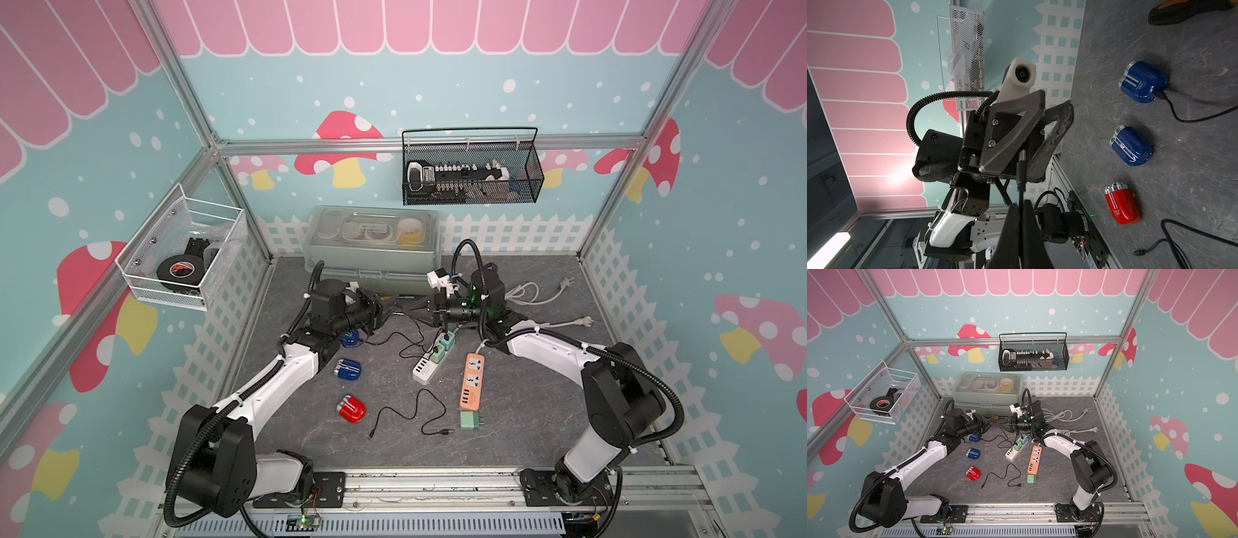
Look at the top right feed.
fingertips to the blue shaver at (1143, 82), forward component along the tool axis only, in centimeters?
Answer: approximately 19.6 centimeters
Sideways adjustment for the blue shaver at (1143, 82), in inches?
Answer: 8.1 inches to the right
